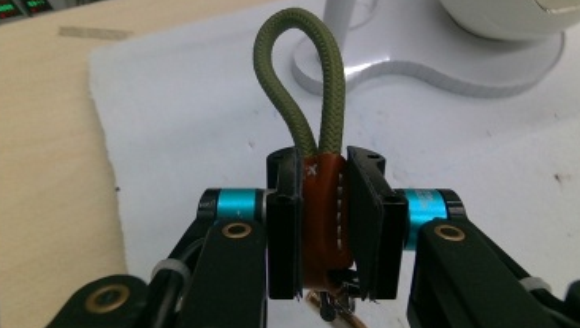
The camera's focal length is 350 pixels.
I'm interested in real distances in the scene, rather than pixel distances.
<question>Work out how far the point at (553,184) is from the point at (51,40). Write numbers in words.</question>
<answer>forty-four centimetres</answer>
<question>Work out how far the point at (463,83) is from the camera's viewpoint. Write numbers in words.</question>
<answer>twenty-eight centimetres</answer>
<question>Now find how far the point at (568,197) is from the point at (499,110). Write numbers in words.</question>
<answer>eight centimetres</answer>
